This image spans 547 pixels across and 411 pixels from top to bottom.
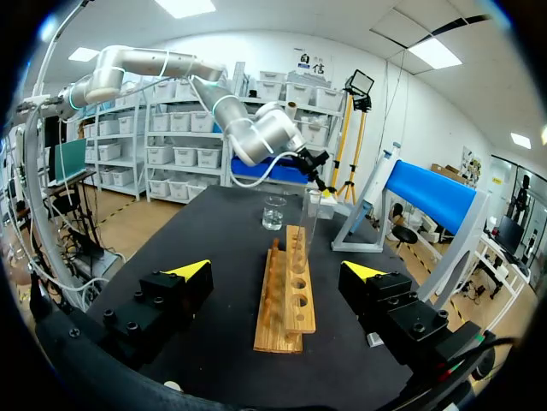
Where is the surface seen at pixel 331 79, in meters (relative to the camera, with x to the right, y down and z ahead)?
(0.734, -1.651, 1.976)

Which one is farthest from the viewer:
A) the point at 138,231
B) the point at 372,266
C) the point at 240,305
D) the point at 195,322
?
the point at 138,231

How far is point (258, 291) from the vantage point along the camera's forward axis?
0.990ft

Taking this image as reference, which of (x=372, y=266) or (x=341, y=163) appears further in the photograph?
(x=341, y=163)

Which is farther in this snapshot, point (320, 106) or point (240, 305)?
point (320, 106)

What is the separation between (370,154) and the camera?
90.94 inches

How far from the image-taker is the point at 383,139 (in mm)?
2238

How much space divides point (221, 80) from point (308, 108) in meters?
1.052

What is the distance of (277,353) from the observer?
188mm

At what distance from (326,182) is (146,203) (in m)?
2.458

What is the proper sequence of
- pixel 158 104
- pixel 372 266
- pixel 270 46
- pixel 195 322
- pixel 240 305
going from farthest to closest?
pixel 158 104 > pixel 270 46 > pixel 372 266 > pixel 240 305 > pixel 195 322

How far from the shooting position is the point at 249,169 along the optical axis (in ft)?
6.218

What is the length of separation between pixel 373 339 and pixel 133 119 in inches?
115.61

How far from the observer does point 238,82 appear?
1590 millimetres

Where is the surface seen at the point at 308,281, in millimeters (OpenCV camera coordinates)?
(43, 112, 231)

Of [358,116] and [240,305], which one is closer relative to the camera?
[240,305]

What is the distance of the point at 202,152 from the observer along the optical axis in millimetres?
1918

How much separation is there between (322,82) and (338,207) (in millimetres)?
2127

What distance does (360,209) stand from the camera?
414mm

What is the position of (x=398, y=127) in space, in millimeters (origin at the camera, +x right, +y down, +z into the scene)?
(1876, -1133, 2157)

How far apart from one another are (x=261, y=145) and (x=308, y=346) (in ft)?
1.564

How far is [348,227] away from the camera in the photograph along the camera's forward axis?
0.436 metres

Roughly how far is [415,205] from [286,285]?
0.245 meters
